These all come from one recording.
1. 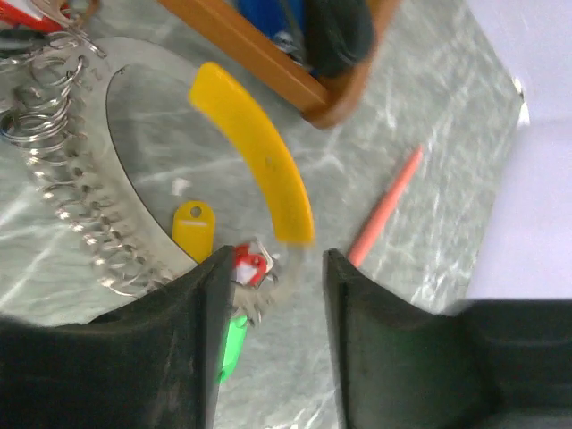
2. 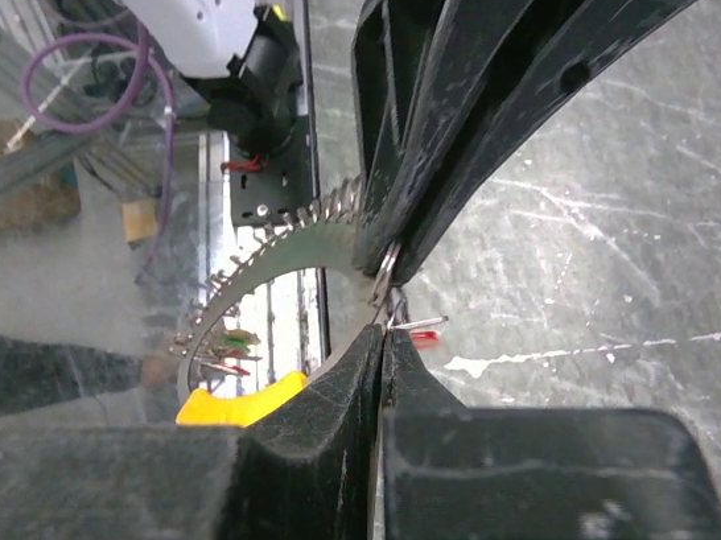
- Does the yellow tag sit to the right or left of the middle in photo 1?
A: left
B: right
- A
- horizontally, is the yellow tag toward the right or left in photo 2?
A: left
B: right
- A
